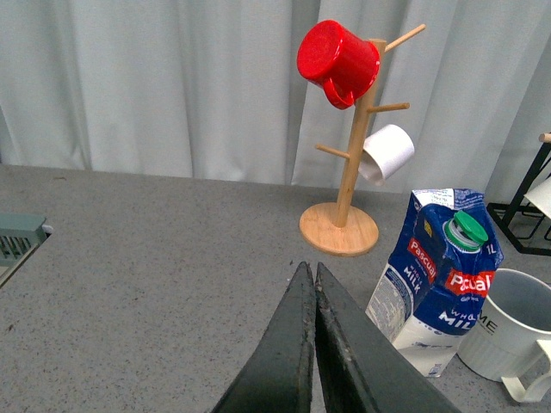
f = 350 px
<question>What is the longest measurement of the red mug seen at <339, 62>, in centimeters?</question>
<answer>Looks like 9 centimeters.</answer>
